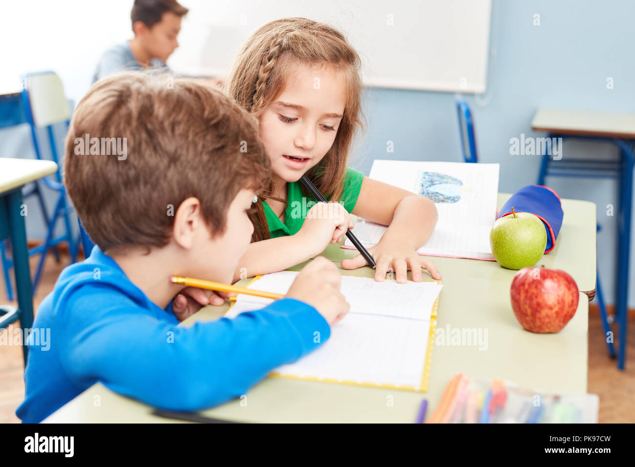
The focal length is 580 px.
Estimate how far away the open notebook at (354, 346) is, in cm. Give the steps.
Opposite edges: (224, 315), (434, 336)
True size ≈ 25.1 cm
Apparent size = √((434 - 224)² + (336 - 315)²) = 211 px
Depth = focal length · true size / apparent size = 580 · 25.1 / 211 = 69.0 cm
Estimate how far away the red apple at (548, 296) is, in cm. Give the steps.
Opposite edges: (510, 300), (579, 300)
True size ≈ 8.2 cm
Apparent size = 579 - 510 = 69 px
Depth = focal length · true size / apparent size = 580 · 8.2 / 69 = 68.9 cm
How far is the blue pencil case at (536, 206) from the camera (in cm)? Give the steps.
Opposite edges: (503, 205), (554, 246)
True size ≈ 12.1 cm
Apparent size = √((554 - 503)² + (246 - 205)²) = 65 px
Depth = focal length · true size / apparent size = 580 · 12.1 / 65 = 108.0 cm
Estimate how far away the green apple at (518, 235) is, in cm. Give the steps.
Opposite edges: (512, 208), (512, 269)
True size ≈ 9.7 cm
Apparent size = 269 - 208 = 61 px
Depth = focal length · true size / apparent size = 580 · 9.7 / 61 = 92.2 cm
